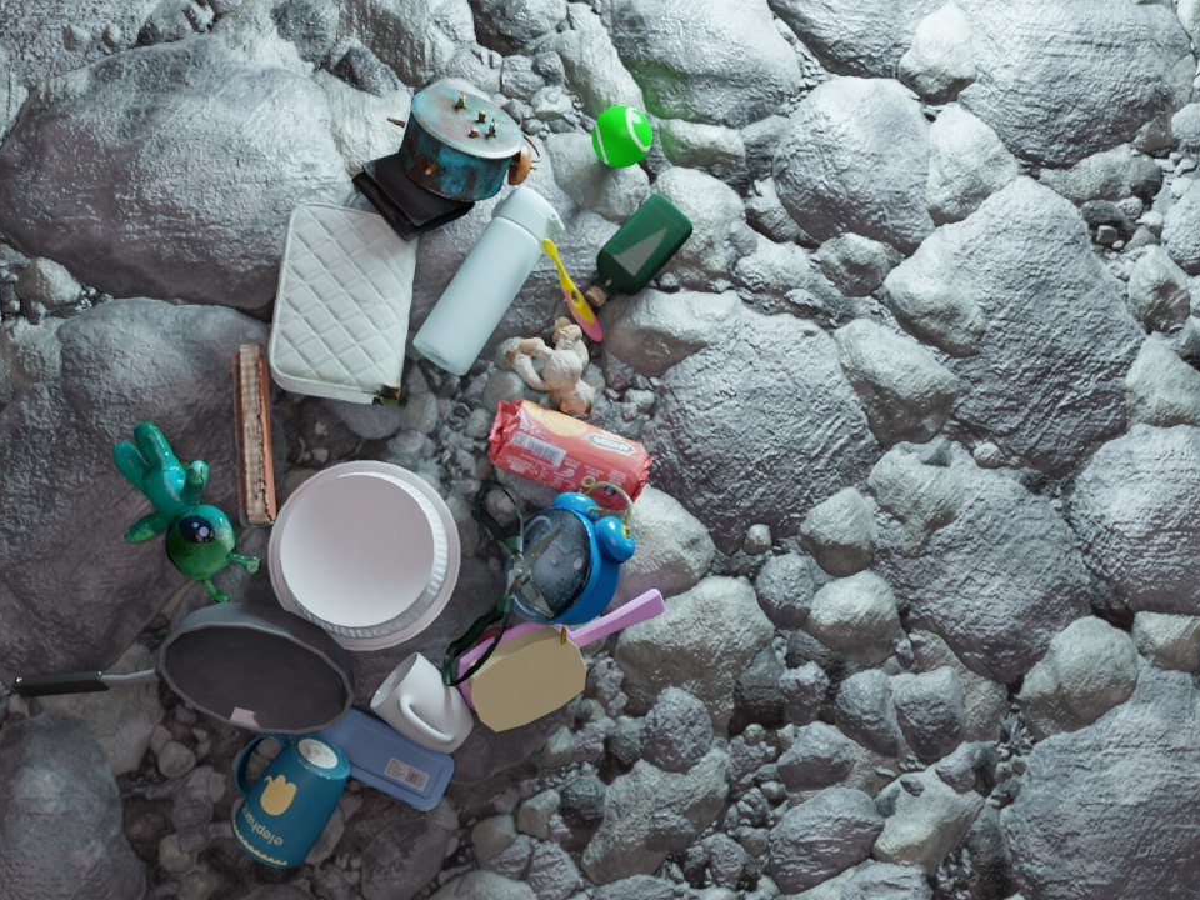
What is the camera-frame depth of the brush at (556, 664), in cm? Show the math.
Edge pixels: (470, 707), (660, 592)
Physical span parallel to the image plane ≈ 22.7 cm
Apparent span = √((660 − 470)² + (707 − 592)²) = 222 px
Focal length ≈ 1150 px
Distance from the camera = focal length × physical span ÷ apparent span = 1150 × 22.7 ÷ 222 = 117.6 cm
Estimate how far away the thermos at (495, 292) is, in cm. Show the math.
Edge pixels: (541, 195), (431, 362)
Physical span parallel to the image plane ≈ 21.1 cm
Apparent span = √((541 − 431)² + (362 − 195)²) = 200 px
Distance from the camera = focal length × physical span ÷ apparent span = 1150 × 21.1 ÷ 200 = 121.3 cm
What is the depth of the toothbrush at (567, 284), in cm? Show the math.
Edge pixels: (542, 240), (598, 341)
Physical span parallel to the image plane ≈ 12.3 cm
Apparent span = √((598 − 542)² + (341 − 240)²) = 115 px
Distance from the camera = focal length × physical span ÷ apparent span = 1150 × 12.3 ÷ 115 = 123.0 cm
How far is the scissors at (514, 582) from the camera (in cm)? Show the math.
Edge pixels: (493, 480), (445, 685)
Physical span parallel to the image plane ≈ 21.1 cm
Apparent span = √((493 − 445)² + (685 − 480)²) = 211 px
Distance from the camera = focal length × physical span ÷ apparent span = 1150 × 21.1 ÷ 211 = 115.0 cm
